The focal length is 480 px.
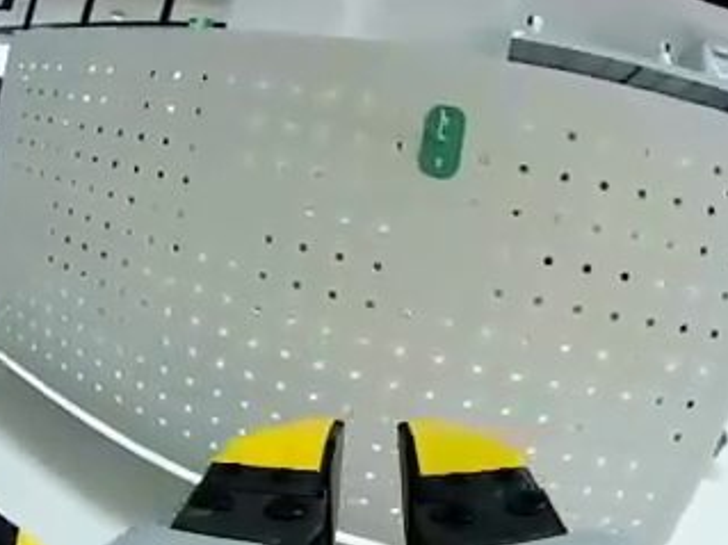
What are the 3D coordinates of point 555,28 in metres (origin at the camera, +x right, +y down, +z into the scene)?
(1.127, -1.372, 2.377)

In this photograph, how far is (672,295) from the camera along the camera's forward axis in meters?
0.263

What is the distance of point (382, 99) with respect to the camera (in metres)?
0.289

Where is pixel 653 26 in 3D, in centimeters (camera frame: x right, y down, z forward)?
(175.9, -139.2, 223.1)

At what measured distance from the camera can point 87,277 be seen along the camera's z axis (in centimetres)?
37.7

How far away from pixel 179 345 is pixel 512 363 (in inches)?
9.65

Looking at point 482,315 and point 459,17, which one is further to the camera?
point 459,17

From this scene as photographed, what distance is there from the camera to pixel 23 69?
0.375 metres

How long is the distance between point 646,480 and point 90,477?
1.408 feet

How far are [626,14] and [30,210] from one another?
302.7 centimetres

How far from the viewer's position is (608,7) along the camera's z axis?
2.284 metres

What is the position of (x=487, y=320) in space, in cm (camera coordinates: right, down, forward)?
(7.6, 3.1, 29.5)

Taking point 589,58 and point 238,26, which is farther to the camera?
point 238,26

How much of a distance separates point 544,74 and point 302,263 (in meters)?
0.197

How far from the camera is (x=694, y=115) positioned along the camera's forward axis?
0.789 feet

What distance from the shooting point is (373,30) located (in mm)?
2616

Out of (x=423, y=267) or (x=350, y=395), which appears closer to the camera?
(x=423, y=267)

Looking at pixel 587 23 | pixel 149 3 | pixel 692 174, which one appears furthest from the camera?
pixel 149 3

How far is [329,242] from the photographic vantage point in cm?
31.3

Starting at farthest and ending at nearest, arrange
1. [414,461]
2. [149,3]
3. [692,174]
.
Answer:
[149,3] > [692,174] > [414,461]

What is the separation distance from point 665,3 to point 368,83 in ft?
9.920

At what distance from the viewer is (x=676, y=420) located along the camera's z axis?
0.273m

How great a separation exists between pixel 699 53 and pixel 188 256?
109.62 inches
